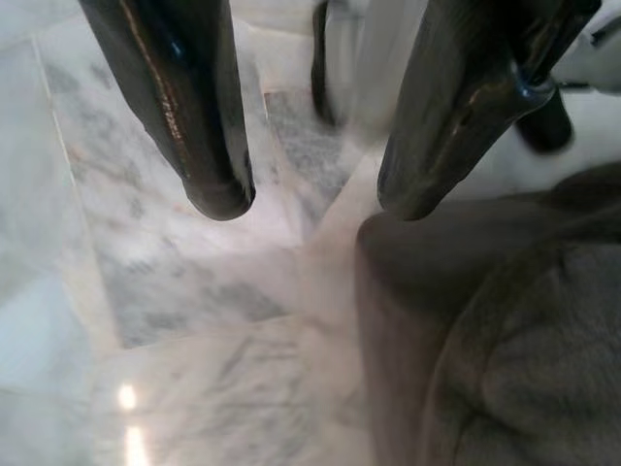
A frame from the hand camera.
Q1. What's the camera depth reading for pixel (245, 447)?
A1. Approximately 26 inches

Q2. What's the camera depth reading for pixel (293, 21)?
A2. Approximately 23 inches

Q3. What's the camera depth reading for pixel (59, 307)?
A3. Approximately 24 inches

